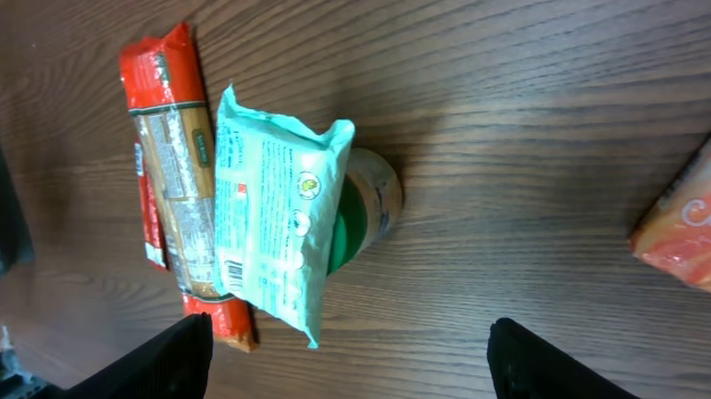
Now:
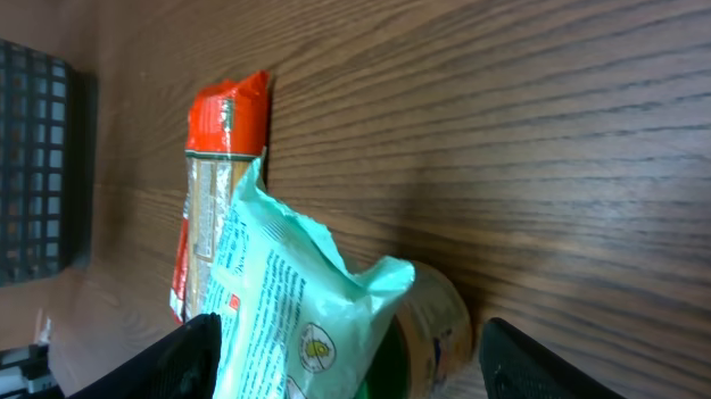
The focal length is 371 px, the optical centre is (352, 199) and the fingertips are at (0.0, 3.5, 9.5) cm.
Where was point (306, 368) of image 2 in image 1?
[305, 199]
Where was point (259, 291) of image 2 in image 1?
[260, 170]
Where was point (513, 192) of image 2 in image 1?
[408, 81]
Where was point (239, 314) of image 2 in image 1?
[247, 194]
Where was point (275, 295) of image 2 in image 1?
[273, 167]
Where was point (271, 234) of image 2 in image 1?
[260, 130]
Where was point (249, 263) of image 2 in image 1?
[247, 155]
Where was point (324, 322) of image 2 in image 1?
[310, 167]
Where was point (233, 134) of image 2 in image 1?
[173, 85]
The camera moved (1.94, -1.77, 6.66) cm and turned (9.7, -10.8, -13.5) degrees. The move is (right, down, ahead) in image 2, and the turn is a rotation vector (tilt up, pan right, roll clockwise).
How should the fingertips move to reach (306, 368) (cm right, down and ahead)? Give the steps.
Same point in image 1: (305, 199)
Lens distortion: small
With the camera's turn undone = (305, 199) rotated by (-9.7, 10.8, 13.5) degrees = (368, 259)
Shift in y = 259 − 368 = -109 px
Pixels from centre = 259 − 199 = 60 px
Depth = (focal length × move down − pixels from centre × move ahead) ÷ shift = (371 × (-1.77) − 60 × 6.66) ÷ (-109) = (-656.67 − 399.6) ÷ (-109) = -1056.27 ÷ (-109) = 9.7 cm
Right of the camera = (x − centre x) × depth ÷ focal length = (306 − 352) × 9.7 ÷ 371 = -1.2 cm
Down from the camera = (y − centre y) × depth ÷ focal length = (368 − 199) × 9.7 ÷ 371 = 4.4 cm
From the fingertips = (right, down, depth) − fingertips = (-1.2, 4.4, 9.7) − (0.0, 3.5, 9.5) = (-1.2, 0.9, 0.2) cm
Would the fingertips close on that exact spot? maybe
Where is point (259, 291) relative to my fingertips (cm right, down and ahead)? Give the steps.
Same point in image 1: (260, 170)
Lens distortion: small
With the camera's turn undone = (260, 170) rotated by (-9.7, 10.8, 13.5) degrees = (333, 220)
Shift in x = 333 − 259 = 74 px
Pixels from centre = 333 − 352 = -19 px
Depth = (focal length × move right − pixels from centre × move ahead) ÷ shift = (371 × 1.94 − (-19) × 6.66) ÷ 74 = (719.74 − (-126.54)) ÷ 74 = 846.28 ÷ 74 = 11.4 cm
Right of the camera = (x − centre x) × depth ÷ focal length = (259 − 352) × 11.4 ÷ 371 = -2.9 cm
Down from the camera = (y − centre y) × depth ÷ focal length = (291 − 199) × 11.4 ÷ 371 = 2.8 cm
From the fingertips = (right, down, depth) − fingertips = (-2.9, 2.8, 11.4) − (0.0, 3.5, 9.5) = (-2.9, -0.7, 1.9) cm
Would the fingertips close on that exact spot? no
